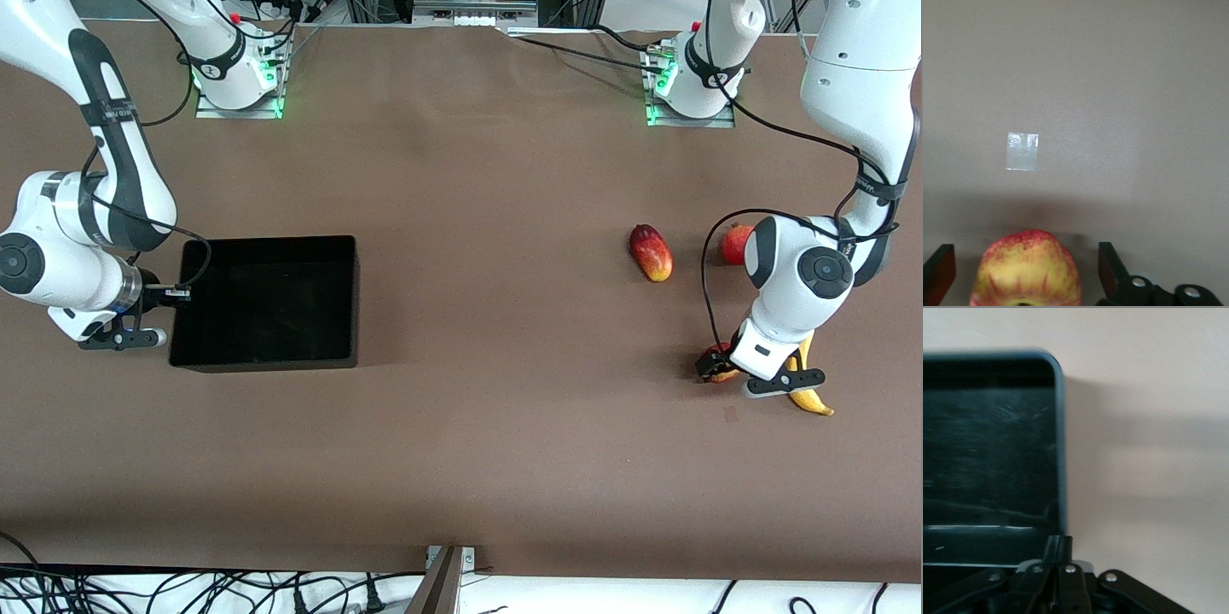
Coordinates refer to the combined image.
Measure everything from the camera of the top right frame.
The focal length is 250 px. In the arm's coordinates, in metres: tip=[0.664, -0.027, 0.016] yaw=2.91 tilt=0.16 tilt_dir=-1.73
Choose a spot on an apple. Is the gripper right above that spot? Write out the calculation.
Apple: at (1027, 268)
Where the gripper would land: (1028, 249)
Offset right in the picture ≈ 0.001 m
Offset up in the picture ≈ -0.005 m
Picture right, in the arm's axes = (cos(yaw), sin(yaw)) = (cos(2.91), sin(2.91)) = (-0.973, 0.230)
Picture up, in the arm's axes = (-sin(yaw), cos(yaw)) = (-0.230, -0.973)
Move = offset right · picture right + offset up · picture up = 0.001 · (-0.973, 0.230) + (-0.005) · (-0.230, -0.973) = (0.000, 0.005) m
Target = tip + move = (0.664, -0.027) + (0.000, 0.005) = (0.664, -0.022) m
Distance to move = √(0.000² + 0.005²) = 0.005 m
Lined up (within 0.02 m)? 0.005 < 0.02, so yes
